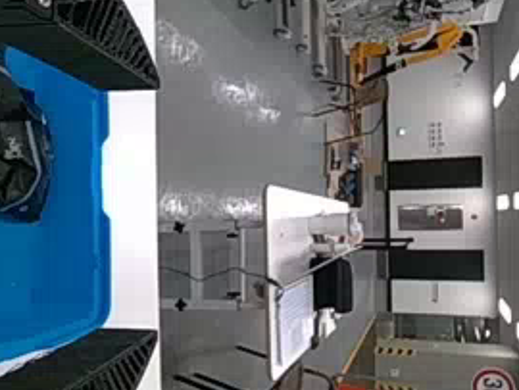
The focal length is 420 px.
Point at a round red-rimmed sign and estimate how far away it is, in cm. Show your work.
Location: (493, 383)
Edges: (473, 388), (516, 388)
Size in pixels = 516 - 473 = 43 px
Actual size ≈ 44.8 cm
Depth = focal length * actual size / size in pixels = 420 * 44.8 / 43 = 437.6 cm
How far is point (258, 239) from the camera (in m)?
2.823
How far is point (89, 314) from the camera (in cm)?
42.9
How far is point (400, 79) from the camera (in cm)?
777.9
